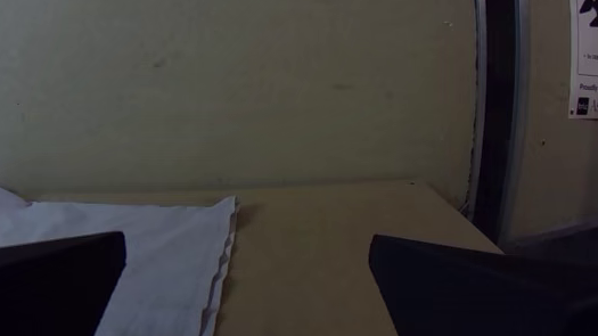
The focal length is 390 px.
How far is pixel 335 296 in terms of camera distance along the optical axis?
320 mm

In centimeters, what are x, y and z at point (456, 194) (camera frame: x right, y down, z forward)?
(26.7, 4.6, 62.7)

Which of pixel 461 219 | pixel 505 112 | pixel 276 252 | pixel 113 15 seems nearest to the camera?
pixel 276 252

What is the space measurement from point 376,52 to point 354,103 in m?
0.080

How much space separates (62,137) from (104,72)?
0.417 ft

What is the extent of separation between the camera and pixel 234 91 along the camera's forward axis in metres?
0.538

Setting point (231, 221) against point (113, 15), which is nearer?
point (231, 221)

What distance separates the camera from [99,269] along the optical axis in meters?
0.085

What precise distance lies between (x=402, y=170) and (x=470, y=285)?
1.801 feet

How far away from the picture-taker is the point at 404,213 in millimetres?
472

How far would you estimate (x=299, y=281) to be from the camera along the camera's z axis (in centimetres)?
34.2

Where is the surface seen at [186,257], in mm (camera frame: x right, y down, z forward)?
(-110, 91, 372)

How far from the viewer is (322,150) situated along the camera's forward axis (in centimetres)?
57.6

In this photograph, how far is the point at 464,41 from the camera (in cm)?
55.5

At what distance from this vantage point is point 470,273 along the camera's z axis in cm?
6.8

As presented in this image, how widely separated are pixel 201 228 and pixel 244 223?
2.00 inches

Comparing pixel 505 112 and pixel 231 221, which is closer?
pixel 231 221

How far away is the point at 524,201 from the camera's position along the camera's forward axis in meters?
0.639

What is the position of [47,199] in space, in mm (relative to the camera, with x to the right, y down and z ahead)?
(-380, 54, 507)

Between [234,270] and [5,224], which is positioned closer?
[234,270]

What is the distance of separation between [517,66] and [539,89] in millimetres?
61

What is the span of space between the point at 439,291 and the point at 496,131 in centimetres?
61.0

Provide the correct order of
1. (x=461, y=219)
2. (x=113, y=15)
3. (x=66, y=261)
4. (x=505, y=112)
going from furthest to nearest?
(x=505, y=112), (x=113, y=15), (x=461, y=219), (x=66, y=261)
